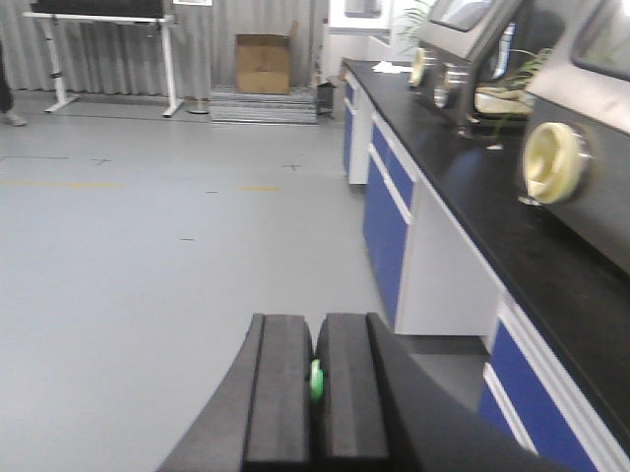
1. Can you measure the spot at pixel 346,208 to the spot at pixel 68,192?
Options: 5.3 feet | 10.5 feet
5.3 feet
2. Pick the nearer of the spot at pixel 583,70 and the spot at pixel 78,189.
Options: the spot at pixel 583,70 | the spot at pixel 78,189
the spot at pixel 583,70
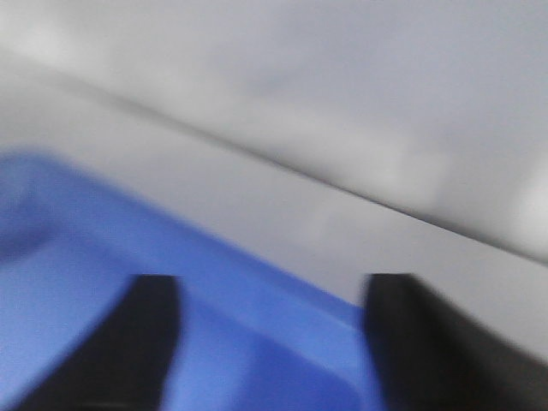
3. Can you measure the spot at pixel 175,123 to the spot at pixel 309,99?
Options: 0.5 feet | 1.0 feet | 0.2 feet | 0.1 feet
0.5 feet
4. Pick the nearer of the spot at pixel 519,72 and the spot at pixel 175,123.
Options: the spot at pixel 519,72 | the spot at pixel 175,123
the spot at pixel 519,72
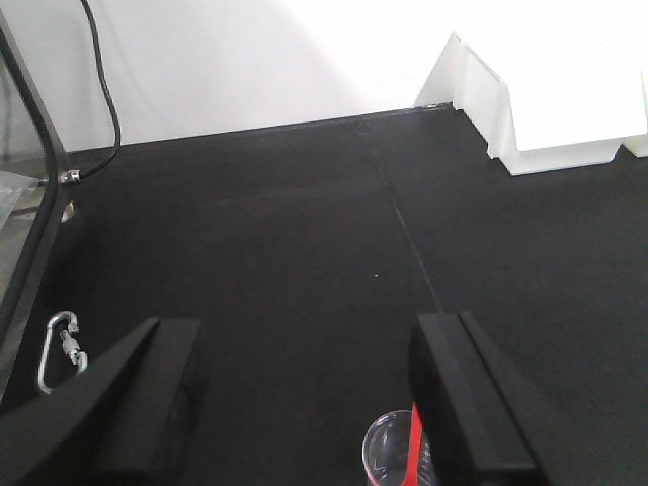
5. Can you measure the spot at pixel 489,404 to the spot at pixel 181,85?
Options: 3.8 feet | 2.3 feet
2.3 feet
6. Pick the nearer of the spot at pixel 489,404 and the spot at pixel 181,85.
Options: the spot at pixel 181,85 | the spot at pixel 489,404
the spot at pixel 489,404
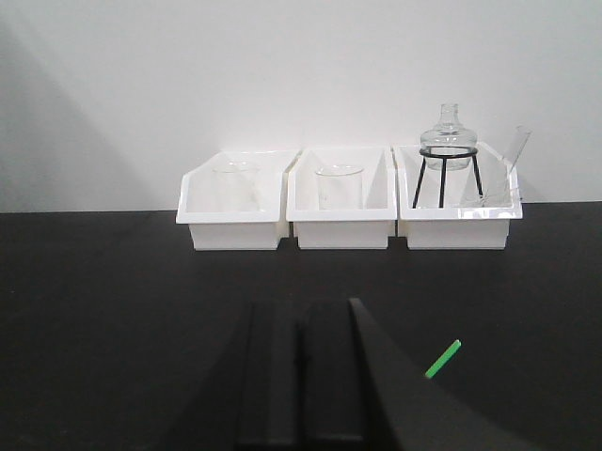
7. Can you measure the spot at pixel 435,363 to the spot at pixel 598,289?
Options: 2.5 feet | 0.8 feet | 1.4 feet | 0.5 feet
0.8 feet
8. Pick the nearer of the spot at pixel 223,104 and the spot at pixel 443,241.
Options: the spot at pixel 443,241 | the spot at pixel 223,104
the spot at pixel 443,241
